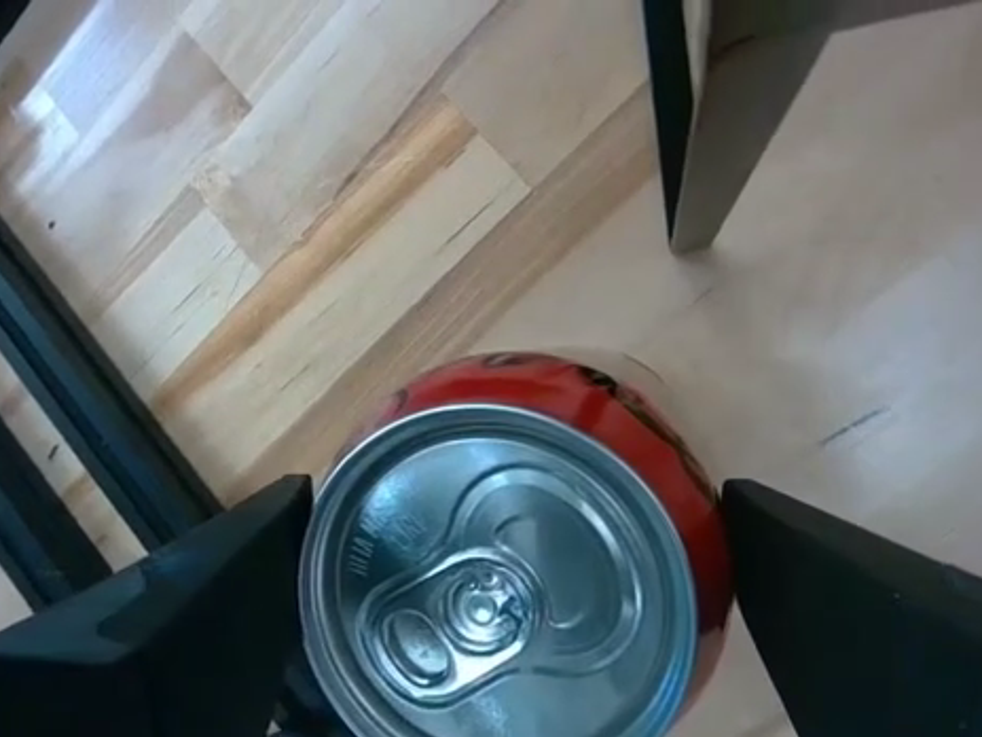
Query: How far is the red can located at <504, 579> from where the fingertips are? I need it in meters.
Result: 0.017
